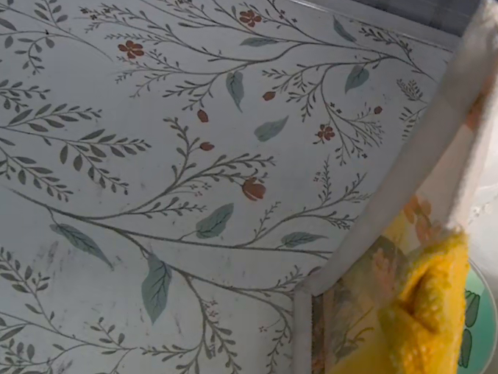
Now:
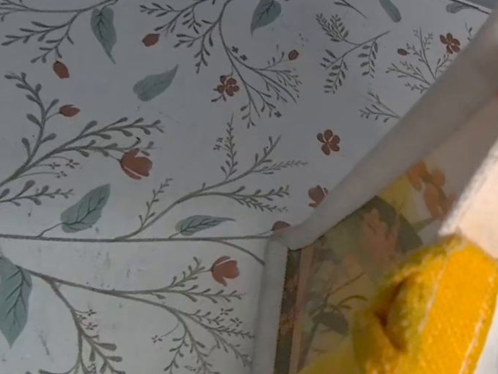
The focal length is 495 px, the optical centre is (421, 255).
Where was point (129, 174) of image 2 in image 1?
[248, 196]
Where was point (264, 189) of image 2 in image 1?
[352, 214]
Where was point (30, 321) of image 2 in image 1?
[168, 305]
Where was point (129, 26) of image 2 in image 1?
[253, 85]
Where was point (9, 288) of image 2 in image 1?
[154, 278]
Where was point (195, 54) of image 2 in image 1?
[301, 107]
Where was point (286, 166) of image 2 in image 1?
[370, 197]
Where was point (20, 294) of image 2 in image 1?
[162, 283]
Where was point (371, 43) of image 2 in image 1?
hidden
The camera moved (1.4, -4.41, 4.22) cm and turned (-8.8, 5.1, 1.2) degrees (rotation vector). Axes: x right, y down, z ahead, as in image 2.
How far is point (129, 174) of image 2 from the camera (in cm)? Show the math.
In image 1: (248, 196)
Lens distortion: small
Without the rotation = (248, 196) rotated by (8.8, -5.1, -1.2) degrees = (188, 117)
Shift in x = 188 - 129 = 59 px
Pixels from centre = 188 - 421 = -233 px
Depth = (focal length × move right - pixels from centre × move ahead) / shift = (495 × 1.4 - (-233) × 4.22) / 59 = (693 - (-983.26)) / 59 = 1676.26 / 59 = 28.4 cm
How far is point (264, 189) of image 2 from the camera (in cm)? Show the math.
In image 1: (352, 214)
Lens distortion: small
Without the rotation = (352, 214) rotated by (8.8, -5.1, -1.2) degrees = (302, 136)
Shift in y = 136 - 189 = -53 px
Pixels from centre = 136 - 255 = -119 px
Depth = (focal length × move down - pixels from centre × move ahead) / shift = (495 × (-4.41) - (-119) × 4.22) / (-53) = (-2182.95 - (-502.18)) / (-53) = -1680.77 / (-53) = 31.7 cm
